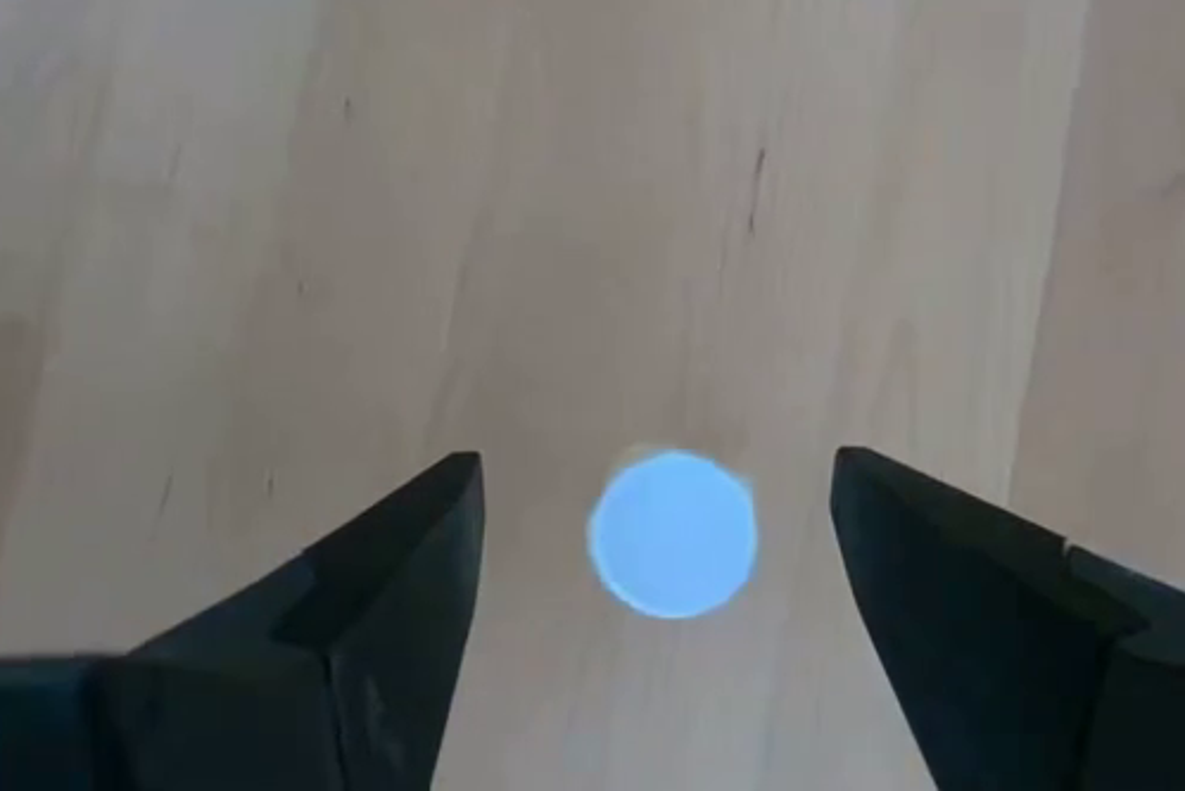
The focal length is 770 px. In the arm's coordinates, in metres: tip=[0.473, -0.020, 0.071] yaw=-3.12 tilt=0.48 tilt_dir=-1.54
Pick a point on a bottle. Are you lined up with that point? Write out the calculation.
Bottle: at (670, 538)
Where the gripper would land: (664, 480)
Error right in the image ~ 0.001 m
Error up in the image ~ -0.009 m
Image right, in the arm's axes = (cos(yaw), sin(yaw)) = (cos(-3.12), sin(-3.12)) = (-1.000, -0.022)
Image up, in the arm's axes = (-sin(yaw), cos(yaw)) = (0.022, -1.000)
Move = error right * image right + error up * image up = 0.001 * (-1.000, -0.022) + (-0.009) * (0.022, -1.000) = (-0.001, 0.009) m
Target = tip + move = (0.473, -0.020) + (-0.001, 0.009) = (0.472, -0.011) m
Length of the move = sqrt((-0.001)**2 + 0.009**2) = 0.009 m
Lined up (within 0.02 m)? 0.009 < 0.02, so yes
